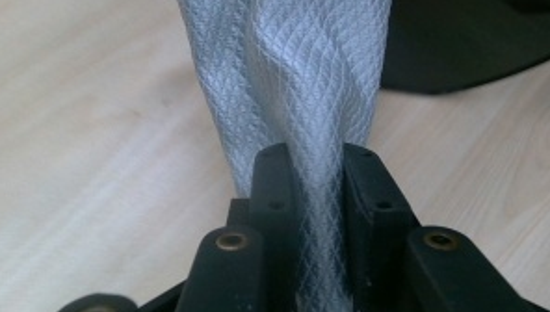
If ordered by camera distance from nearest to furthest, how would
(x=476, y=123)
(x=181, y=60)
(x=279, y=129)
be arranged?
(x=279, y=129) → (x=181, y=60) → (x=476, y=123)

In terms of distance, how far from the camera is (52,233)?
0.169m

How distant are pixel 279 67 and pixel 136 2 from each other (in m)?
0.146

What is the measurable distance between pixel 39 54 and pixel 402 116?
18.1cm

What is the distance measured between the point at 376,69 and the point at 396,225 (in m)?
0.048

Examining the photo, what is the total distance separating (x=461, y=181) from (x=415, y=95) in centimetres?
5.1

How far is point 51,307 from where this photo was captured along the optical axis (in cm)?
16.2

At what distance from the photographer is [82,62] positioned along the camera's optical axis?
0.191 meters

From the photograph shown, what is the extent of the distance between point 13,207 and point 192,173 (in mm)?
75

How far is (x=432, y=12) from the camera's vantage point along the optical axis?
17.5 cm

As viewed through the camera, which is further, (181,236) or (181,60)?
(181,60)

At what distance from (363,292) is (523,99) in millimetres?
205

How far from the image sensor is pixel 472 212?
0.676ft

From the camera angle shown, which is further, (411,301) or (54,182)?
(54,182)

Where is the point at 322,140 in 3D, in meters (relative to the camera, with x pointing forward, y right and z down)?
(0.090, 0.011, -0.004)

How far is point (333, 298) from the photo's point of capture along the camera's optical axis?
88mm

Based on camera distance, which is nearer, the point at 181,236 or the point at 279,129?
the point at 279,129

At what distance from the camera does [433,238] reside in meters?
0.071

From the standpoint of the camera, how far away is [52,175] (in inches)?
6.90

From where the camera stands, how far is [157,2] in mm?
205

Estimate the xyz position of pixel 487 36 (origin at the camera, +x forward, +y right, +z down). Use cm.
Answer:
(17.8, 9.5, -5.3)

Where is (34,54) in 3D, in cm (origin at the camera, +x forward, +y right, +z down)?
(18.7, -11.3, -4.7)

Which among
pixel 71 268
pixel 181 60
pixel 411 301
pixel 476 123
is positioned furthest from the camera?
pixel 476 123
